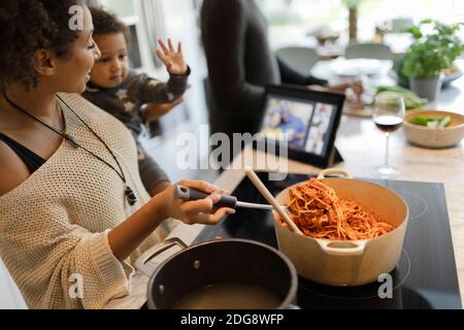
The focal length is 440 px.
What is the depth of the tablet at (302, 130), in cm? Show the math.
Opposite edges: (259, 126), (338, 126)
Real size ≈ 24.1 cm
Apparent size = 338 − 259 = 79 px
Distance = focal length × real size / apparent size = 440 × 24.1 / 79 = 134.2 cm
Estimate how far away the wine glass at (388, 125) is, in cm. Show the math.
Opposite edges: (399, 96), (389, 175)
Real size ≈ 23.5 cm
Apparent size = √((399 − 389)² + (175 − 96)²) = 80 px
Distance = focal length × real size / apparent size = 440 × 23.5 / 80 = 129.2 cm
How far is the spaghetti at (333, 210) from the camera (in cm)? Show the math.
Opposite edges: (293, 186), (378, 236)
Real size ≈ 18.7 cm
Apparent size = √((378 − 293)² + (236 − 186)²) = 99 px
Distance = focal length × real size / apparent size = 440 × 18.7 / 99 = 83.1 cm
